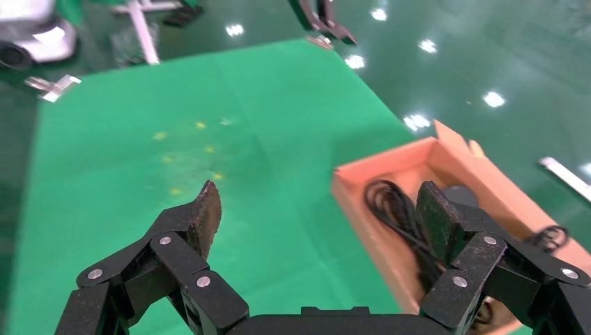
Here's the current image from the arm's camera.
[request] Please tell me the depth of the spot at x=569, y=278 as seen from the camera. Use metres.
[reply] 0.084 m
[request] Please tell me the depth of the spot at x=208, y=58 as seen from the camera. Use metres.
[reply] 0.647 m
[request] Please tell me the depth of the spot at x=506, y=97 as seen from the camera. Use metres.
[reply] 1.765 m
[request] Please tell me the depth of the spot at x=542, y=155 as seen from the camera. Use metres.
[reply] 1.457 m
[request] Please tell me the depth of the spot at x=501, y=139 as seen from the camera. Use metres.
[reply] 1.510 m
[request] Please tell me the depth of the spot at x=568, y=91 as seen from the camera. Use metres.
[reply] 1.867 m
